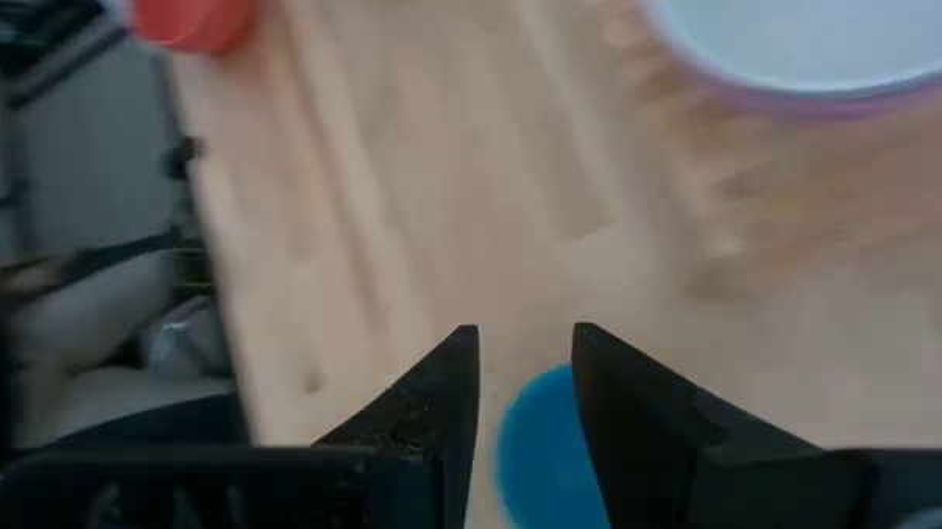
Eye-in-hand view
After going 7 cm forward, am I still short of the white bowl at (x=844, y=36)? yes
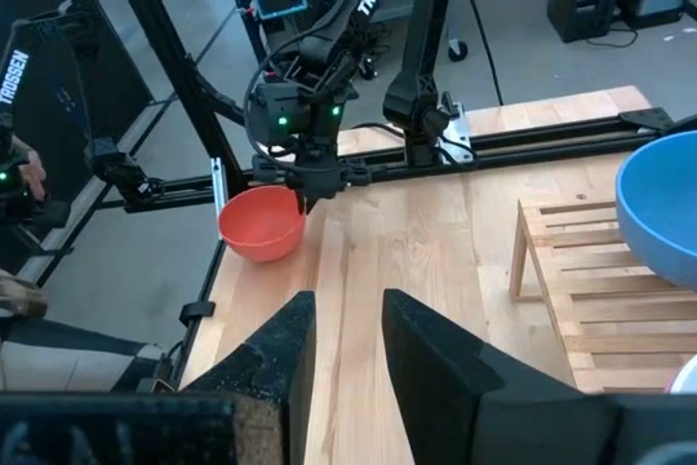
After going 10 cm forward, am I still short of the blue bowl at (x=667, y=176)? yes
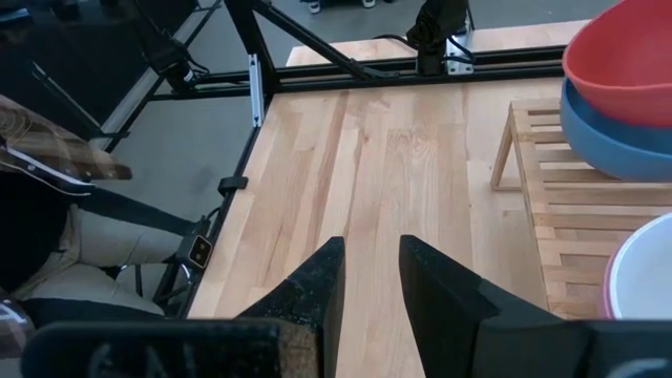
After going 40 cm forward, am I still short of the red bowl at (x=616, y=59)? no
